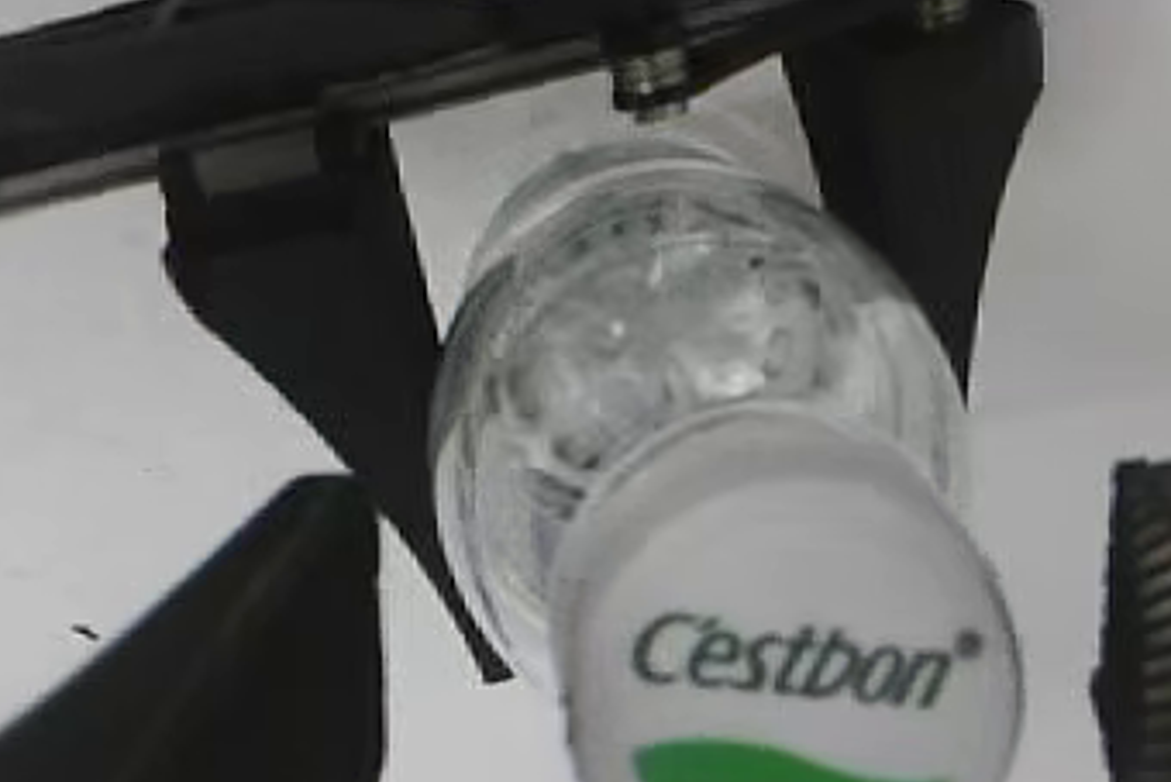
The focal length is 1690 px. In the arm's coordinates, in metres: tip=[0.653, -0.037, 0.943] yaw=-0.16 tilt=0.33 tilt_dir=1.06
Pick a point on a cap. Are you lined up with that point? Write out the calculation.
Cap: pixel (790, 683)
Going straight down, the gripper lands at: (757, 594)
Error right in the image ~ -0.001 m
Error up in the image ~ 0.002 m
Image right, in the arm's axes = (cos(yaw), sin(yaw)) = (cos(-0.16), sin(-0.16)) = (0.987, -0.159)
Image up, in the arm's axes = (-sin(yaw), cos(yaw)) = (0.159, 0.987)
Move = error right * image right + error up * image up = -0.001 * (0.987, -0.159) + 0.002 * (0.159, 0.987) = (-0.001, 0.002) m
New position = tip + move = (0.653, -0.037) + (-0.001, 0.002) = (0.652, -0.035) m
Length of the move = sqrt((-0.001)**2 + 0.002**2) = 0.002 m
Lined up (within 0.02 m)? 0.002 < 0.02, so yes
